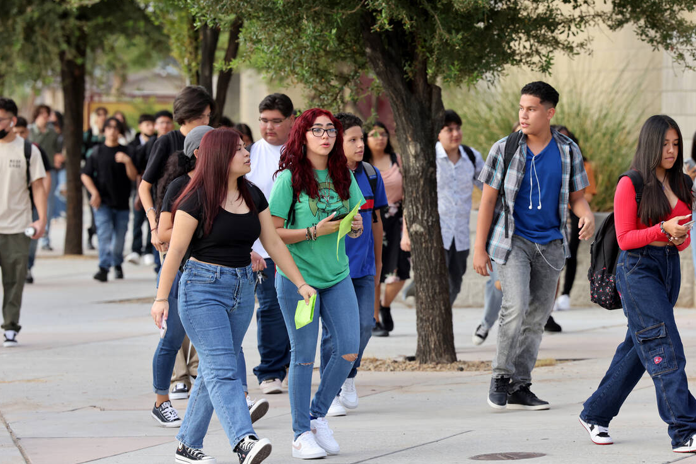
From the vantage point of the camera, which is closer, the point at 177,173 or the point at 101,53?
the point at 177,173

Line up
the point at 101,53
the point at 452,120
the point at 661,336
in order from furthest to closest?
1. the point at 101,53
2. the point at 452,120
3. the point at 661,336

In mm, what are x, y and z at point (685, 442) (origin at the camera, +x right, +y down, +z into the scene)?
(1662, 1035, 10789)

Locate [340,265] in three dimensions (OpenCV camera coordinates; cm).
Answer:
(-4, 17, 1148)

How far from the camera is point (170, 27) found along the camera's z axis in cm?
2647

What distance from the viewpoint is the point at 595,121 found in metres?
25.9

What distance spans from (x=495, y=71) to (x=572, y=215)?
5.97 metres

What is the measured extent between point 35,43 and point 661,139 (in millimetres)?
22635

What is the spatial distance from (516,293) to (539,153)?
85 centimetres

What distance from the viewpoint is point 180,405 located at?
14209 millimetres

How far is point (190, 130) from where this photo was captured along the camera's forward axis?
45.2 feet

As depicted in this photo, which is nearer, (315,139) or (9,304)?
(315,139)

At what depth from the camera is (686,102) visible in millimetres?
24934

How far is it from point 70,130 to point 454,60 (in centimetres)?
1980

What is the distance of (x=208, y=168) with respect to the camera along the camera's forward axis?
415 inches

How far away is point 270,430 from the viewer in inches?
499

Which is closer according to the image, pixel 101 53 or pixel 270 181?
pixel 270 181

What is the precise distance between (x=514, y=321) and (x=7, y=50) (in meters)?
20.6

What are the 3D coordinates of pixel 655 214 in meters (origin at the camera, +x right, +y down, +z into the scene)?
(1.53, -0.09, 10.91)

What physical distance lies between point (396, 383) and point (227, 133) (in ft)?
16.9

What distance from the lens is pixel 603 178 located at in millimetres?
24635

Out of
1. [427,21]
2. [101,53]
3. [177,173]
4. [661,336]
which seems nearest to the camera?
[661,336]

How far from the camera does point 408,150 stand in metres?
16.6
